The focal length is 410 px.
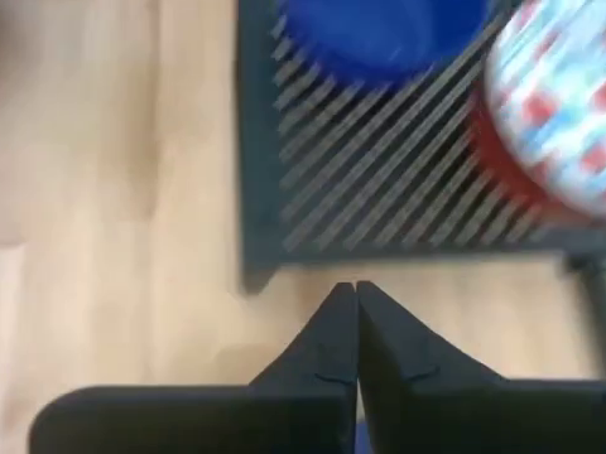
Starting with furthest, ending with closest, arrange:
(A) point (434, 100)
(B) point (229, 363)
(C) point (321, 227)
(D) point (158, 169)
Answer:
(D) point (158, 169) > (B) point (229, 363) > (A) point (434, 100) > (C) point (321, 227)

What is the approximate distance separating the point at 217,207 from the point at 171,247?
0.050 m

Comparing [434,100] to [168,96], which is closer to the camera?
[434,100]

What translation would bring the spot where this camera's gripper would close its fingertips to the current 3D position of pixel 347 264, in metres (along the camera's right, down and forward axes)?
(0.008, 0.000, 0.097)

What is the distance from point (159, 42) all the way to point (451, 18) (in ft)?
0.871

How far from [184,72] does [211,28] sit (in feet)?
0.183

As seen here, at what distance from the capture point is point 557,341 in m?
0.364

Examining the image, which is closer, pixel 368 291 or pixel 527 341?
pixel 368 291

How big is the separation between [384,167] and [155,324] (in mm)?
208

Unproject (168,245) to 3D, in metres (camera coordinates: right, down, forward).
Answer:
(-0.107, 0.015, 0.329)

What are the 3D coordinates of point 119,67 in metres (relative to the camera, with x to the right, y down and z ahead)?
(-0.161, -0.140, 0.362)

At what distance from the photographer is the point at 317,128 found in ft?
0.736

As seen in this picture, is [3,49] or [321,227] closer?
[321,227]

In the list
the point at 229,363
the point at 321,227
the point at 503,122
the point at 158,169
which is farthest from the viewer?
the point at 158,169

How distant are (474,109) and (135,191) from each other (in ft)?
0.856

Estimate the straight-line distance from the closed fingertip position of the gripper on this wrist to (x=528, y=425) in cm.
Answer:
7.4

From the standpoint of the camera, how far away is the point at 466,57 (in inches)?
10.24

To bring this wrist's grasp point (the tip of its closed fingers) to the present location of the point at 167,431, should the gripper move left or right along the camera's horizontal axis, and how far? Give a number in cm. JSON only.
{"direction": "left", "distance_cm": 2.6}

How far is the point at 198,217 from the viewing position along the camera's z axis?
34.0 centimetres

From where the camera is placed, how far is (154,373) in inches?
11.89

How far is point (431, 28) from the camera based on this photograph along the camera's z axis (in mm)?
242

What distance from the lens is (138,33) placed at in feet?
1.230

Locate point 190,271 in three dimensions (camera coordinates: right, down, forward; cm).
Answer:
(-8.9, 3.6, 32.7)

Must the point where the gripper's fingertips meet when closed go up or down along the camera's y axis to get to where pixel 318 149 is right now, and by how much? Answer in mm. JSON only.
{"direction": "up", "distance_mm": 61}

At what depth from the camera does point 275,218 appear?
0.205 meters

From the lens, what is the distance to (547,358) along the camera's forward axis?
358 millimetres

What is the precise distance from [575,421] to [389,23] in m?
0.260
